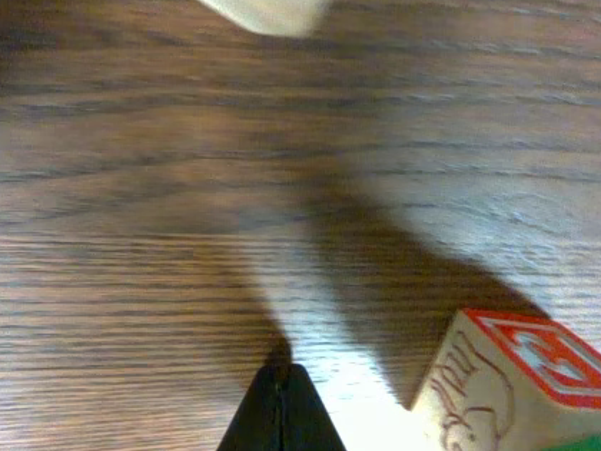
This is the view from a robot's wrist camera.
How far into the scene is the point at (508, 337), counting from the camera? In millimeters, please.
The point at (508, 337) is at a depth of 95 millimeters.
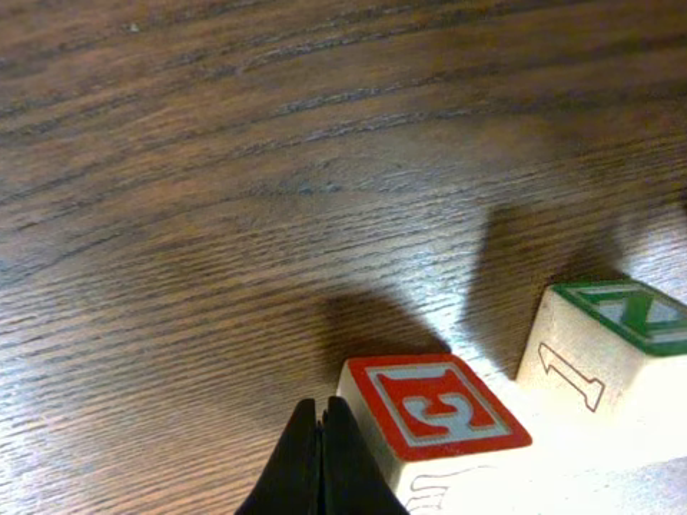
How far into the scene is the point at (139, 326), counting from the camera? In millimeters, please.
The point at (139, 326) is at a depth of 85 millimeters.
